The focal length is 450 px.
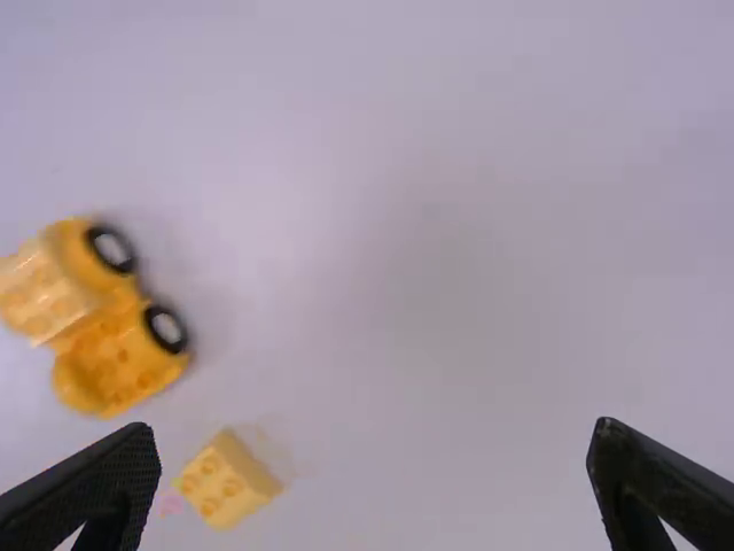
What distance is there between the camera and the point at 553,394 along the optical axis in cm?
23.6

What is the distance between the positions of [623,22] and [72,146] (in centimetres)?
27.8

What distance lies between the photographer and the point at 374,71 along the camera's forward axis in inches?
8.59

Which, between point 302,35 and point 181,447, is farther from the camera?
point 181,447

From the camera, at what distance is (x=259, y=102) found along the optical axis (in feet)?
0.727

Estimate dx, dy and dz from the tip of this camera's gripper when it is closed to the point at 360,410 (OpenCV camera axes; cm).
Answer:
(-0.5, 3.4, 14.6)

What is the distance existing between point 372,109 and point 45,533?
0.666ft

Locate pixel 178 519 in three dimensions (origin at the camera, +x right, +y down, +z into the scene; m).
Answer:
(-0.108, 0.135, 0.253)

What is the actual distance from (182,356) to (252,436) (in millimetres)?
59

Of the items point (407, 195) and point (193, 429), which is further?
point (193, 429)

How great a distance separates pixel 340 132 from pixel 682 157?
169mm

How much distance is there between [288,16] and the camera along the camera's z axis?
0.216 meters

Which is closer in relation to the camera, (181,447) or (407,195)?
(407,195)

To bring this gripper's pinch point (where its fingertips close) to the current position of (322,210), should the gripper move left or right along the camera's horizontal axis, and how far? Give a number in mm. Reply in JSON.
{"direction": "left", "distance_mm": 24}

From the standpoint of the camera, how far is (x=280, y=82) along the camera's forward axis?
8.66 inches

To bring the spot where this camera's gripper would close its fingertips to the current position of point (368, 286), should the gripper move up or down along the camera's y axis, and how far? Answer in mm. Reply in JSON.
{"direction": "up", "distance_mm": 32}

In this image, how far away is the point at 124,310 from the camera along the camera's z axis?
217mm

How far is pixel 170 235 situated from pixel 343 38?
0.131 m

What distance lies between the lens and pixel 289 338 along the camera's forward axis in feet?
0.777

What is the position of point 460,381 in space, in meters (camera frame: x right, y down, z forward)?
(0.048, 0.053, 0.237)

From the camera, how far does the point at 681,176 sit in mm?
220

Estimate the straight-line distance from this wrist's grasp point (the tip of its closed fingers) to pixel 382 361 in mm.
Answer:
142

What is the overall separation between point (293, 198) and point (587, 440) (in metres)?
0.201

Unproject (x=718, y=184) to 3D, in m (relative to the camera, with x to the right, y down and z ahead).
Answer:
(0.173, -0.048, 0.220)

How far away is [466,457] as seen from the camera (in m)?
0.242
